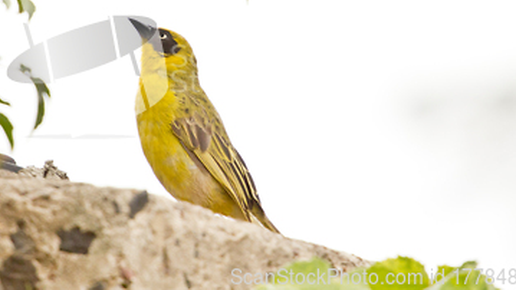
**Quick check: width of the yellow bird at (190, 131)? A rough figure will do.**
Around 5 centimetres across.

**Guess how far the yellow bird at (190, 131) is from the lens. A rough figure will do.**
Roughly 72 centimetres.

